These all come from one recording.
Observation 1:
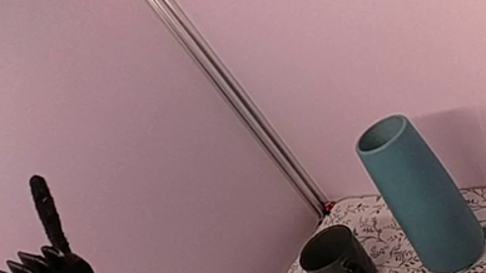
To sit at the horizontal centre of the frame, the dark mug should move left.
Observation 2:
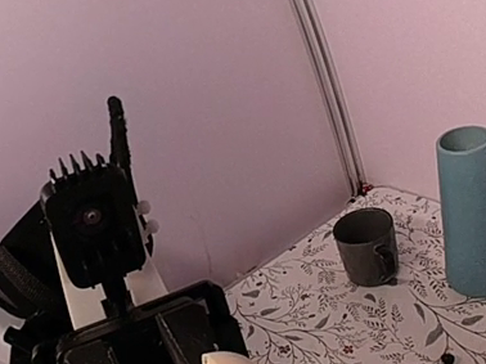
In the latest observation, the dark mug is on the right.
